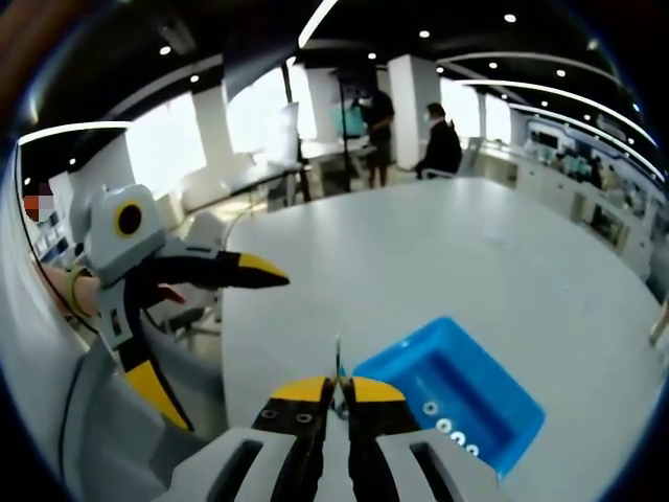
Prompt: How far is point column 248, row 363 from me, looking through this camera?
a: 46.6 cm b: 26.2 cm
Response: b

Prompt: For point column 372, row 183 and point column 325, row 325, how much farther from the camera is the first?
a: 1788.7 cm b: 878.4 cm c: 211.8 cm d: 431.3 cm
Response: c

Prompt: Determine whether point column 466, row 421 or point column 285, row 289 is closer to the camera.
a: point column 466, row 421 b: point column 285, row 289
Response: a

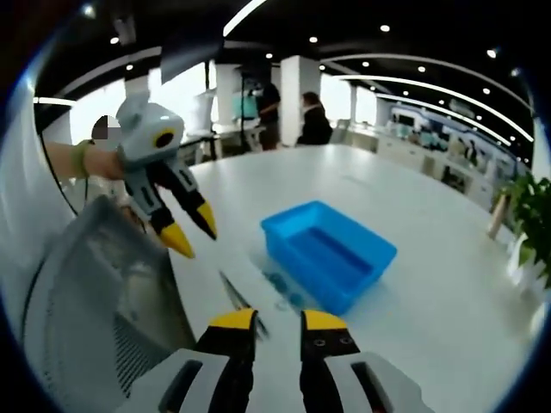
Prompt: How far is point column 388, row 161 from me, looking through this camera?
a: 17.5 cm b: 52.0 cm c: 30.1 cm d: 89.7 cm
Response: d

Prompt: Determine whether point column 197, row 174 or point column 280, row 299 is closer to the camera.
a: point column 197, row 174 b: point column 280, row 299
Response: b

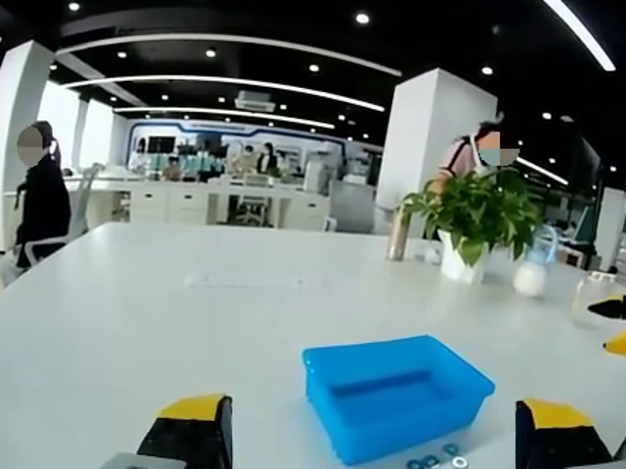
Prompt: How far is point column 337, row 459 from me, looking through this camera?
a: 4.7 cm b: 20.8 cm c: 9.9 cm
Response: b

Prompt: Determine whether point column 275, row 329 or point column 360, row 153 is closer to the camera.
a: point column 275, row 329 b: point column 360, row 153
Response: a

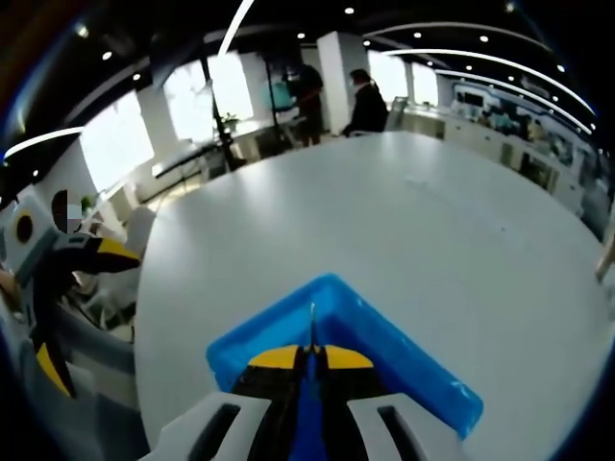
Prompt: How far is point column 220, row 258 from me, looking through this camera?
a: 9.9 cm b: 29.7 cm c: 51.6 cm d: 17.1 cm
Response: b

Prompt: Determine whether point column 403, row 94 or point column 215, row 290 is closer to the camera.
a: point column 403, row 94 b: point column 215, row 290
Response: b

